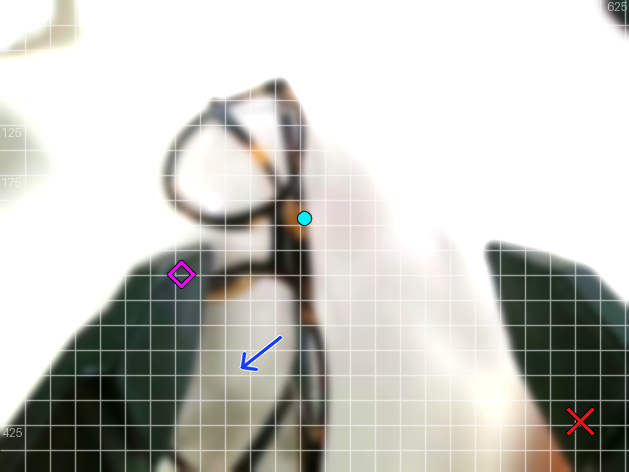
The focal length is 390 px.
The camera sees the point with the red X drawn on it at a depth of 7 centimetres.
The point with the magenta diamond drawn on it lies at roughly 8 centimetres from the camera.
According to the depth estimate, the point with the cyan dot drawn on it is 14 centimetres from the camera.
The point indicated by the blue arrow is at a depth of 12 centimetres.
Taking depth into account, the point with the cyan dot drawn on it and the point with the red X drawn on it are 10 centimetres apart.
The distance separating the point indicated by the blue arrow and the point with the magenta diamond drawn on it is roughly 5 centimetres.
